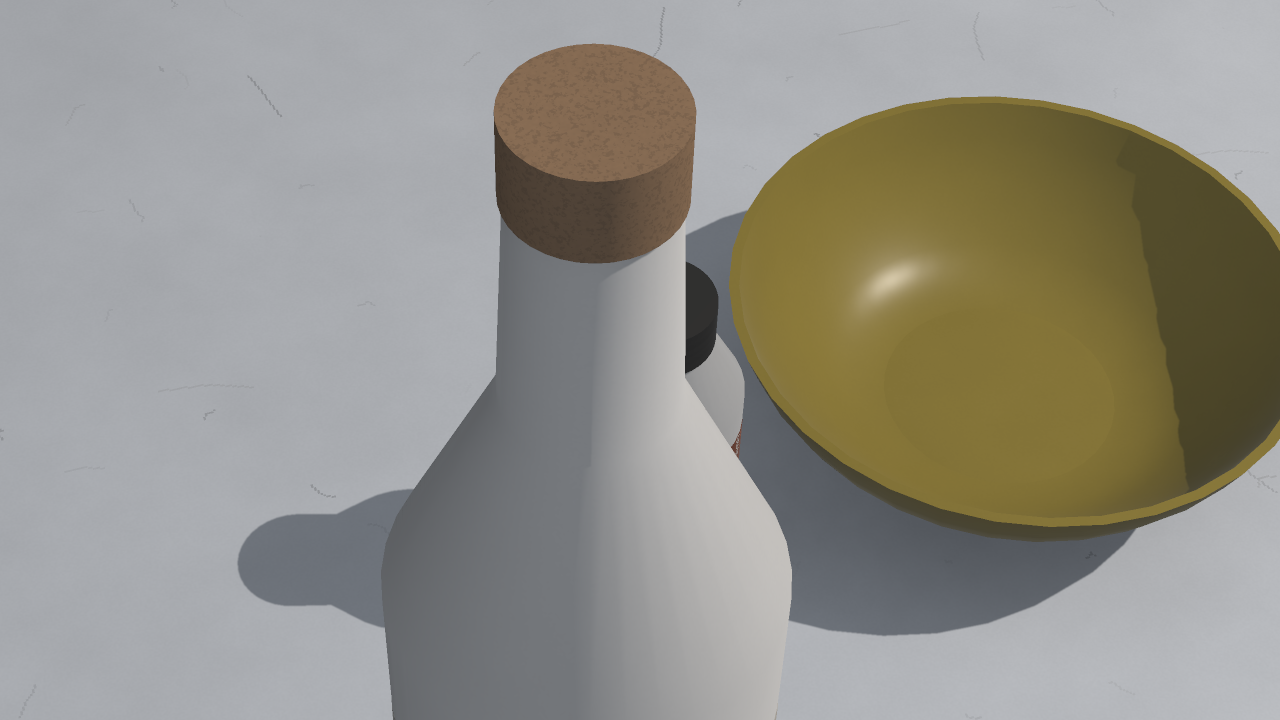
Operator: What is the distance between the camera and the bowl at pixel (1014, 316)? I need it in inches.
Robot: About 28.5 in
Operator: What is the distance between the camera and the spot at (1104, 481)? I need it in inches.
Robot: About 26.8 in
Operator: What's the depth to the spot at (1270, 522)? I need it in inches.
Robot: About 26.7 in
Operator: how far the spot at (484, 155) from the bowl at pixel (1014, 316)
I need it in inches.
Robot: About 7.2 in
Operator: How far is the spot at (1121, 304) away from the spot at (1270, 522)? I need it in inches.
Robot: About 3.3 in
